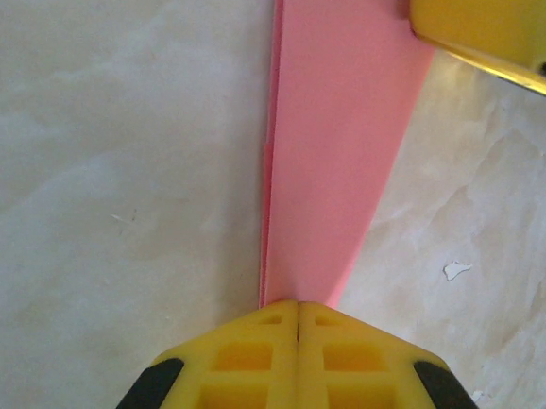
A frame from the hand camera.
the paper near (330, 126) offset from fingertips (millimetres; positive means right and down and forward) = (+7, -46, +16)
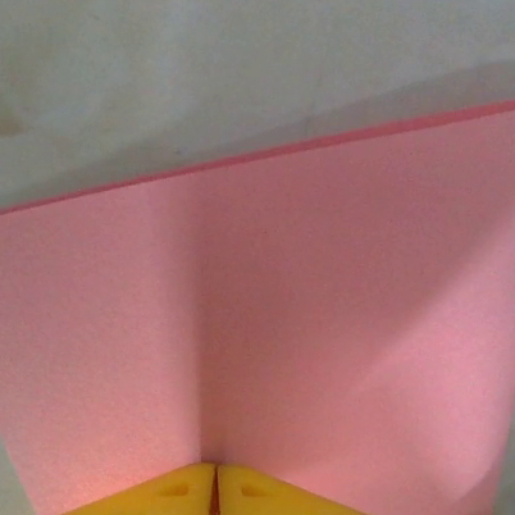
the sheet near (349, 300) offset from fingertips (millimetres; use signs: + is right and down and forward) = (+22, -36, +6)
